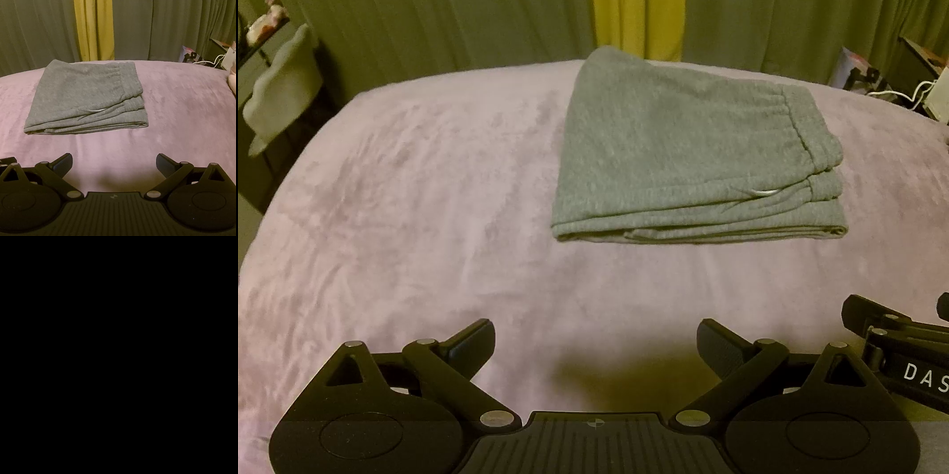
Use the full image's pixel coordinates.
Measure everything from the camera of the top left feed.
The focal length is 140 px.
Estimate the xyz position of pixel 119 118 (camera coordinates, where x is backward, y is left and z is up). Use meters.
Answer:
(-0.342, -0.004, -0.002)

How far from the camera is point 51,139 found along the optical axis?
340 mm

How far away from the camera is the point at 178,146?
329mm

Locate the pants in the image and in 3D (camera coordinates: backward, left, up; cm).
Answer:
(86, 98), at (-36.2, 8.6, 5.5)

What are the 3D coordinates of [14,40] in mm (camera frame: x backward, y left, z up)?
(-884, 1024, 800)

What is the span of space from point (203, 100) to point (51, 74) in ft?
1.814

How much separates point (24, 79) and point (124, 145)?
1.816 feet

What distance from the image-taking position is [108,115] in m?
0.341

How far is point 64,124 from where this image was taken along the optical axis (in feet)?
1.059

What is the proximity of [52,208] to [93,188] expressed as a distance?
0.849ft

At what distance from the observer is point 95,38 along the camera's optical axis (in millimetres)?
1068

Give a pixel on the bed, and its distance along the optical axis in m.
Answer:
[175, 101], 0.422 m

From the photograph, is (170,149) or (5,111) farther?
(5,111)

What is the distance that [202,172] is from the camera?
7.6cm

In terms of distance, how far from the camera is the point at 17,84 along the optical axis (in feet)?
1.609

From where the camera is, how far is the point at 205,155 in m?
0.308

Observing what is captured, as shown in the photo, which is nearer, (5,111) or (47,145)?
(47,145)

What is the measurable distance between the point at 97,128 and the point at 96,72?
0.191 metres

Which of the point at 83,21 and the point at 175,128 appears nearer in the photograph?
the point at 175,128
